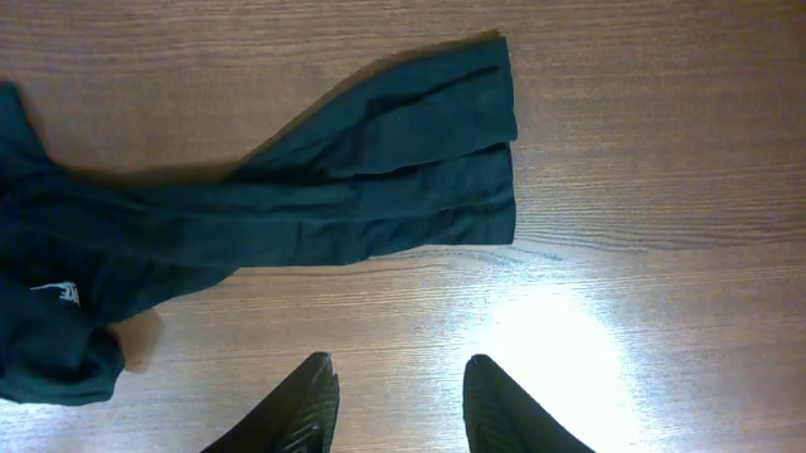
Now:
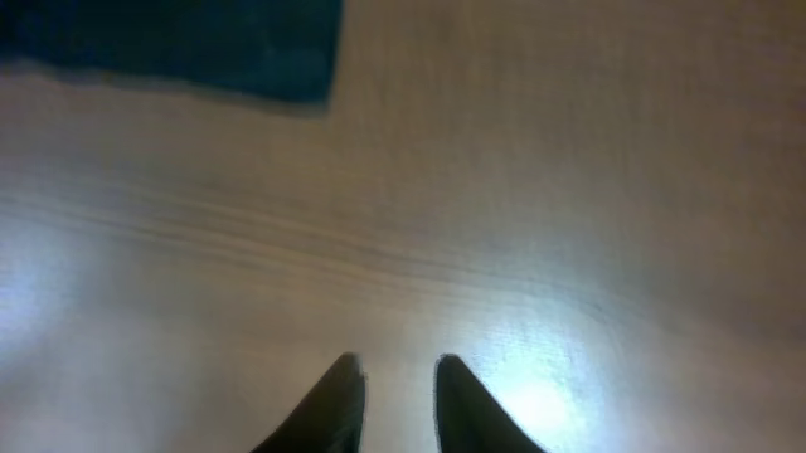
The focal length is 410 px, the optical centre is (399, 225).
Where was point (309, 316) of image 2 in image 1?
[276, 321]
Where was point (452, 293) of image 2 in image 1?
[381, 277]
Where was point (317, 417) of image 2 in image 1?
on the gripper
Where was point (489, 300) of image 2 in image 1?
[410, 276]
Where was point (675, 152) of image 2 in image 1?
[517, 132]
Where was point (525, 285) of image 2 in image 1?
[435, 257]
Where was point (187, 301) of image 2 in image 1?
[178, 331]
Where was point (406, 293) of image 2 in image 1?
[345, 286]
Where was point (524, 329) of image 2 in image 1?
[444, 292]
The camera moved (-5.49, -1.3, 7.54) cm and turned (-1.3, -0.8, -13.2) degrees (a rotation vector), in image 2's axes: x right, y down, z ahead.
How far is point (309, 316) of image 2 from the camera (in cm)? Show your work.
Match in image 1: (276, 321)
Lens distortion: small
Corrected for the turn = (276, 321) rotated by (1.3, 0.8, 13.2) degrees = (265, 281)
Disparity in x = 265 − 309 = -44 px
Pixels from centre = 265 − 399 = -134 px
Depth = (focal length × move right − pixels from centre × move ahead) ÷ disparity = (410 × (-5.49) − (-134) × 7.54) ÷ (-44) = (-2250.9 − (-1010.36)) ÷ (-44) = -1240.54 ÷ (-44) = 28.2 cm
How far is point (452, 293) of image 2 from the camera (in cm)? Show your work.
Match in image 1: (381, 277)
Lens distortion: small
Corrected for the turn = (381, 277) rotated by (1.3, 0.8, 13.2) degrees = (376, 263)
Disparity in x = 376 − 452 = -76 px
Pixels from centre = 376 − 399 = -23 px
Depth = (focal length × move right − pixels from centre × move ahead) ÷ disparity = (410 × (-5.49) − (-23) × 7.54) ÷ (-76) = (-2250.9 − (-173.42)) ÷ (-76) = -2077.48 ÷ (-76) = 27.3 cm
